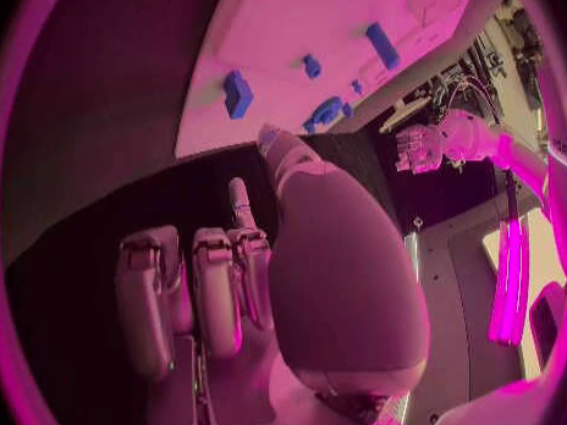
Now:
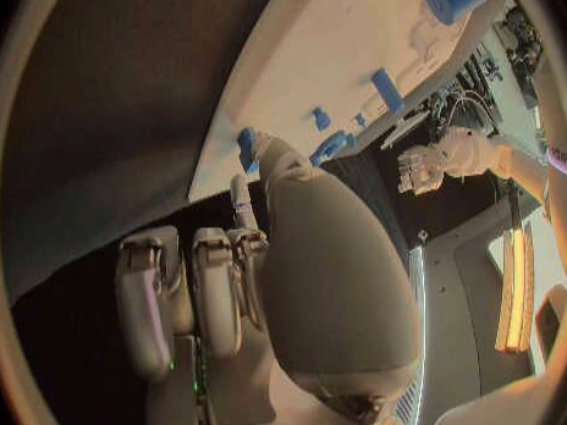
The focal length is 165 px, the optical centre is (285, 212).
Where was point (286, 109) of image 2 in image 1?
[274, 51]
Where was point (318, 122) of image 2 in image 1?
[308, 70]
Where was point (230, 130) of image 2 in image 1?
[215, 73]
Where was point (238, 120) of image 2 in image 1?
[222, 55]
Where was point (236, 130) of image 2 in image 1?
[221, 73]
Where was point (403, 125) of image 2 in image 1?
[403, 109]
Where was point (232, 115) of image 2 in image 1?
[215, 51]
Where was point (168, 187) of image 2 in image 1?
[152, 141]
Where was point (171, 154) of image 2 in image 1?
[154, 100]
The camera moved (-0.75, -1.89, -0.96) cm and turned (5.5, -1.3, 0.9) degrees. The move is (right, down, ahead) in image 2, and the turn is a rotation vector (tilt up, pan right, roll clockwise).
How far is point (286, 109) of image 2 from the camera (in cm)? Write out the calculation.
Same point in image 1: (274, 51)
Lens distortion: too large to triangulate
Depth by eye: about 10.8 cm
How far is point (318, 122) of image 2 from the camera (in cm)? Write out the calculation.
Same point in image 1: (308, 70)
Lens distortion: too large to triangulate
Depth by eye: about 12.9 cm
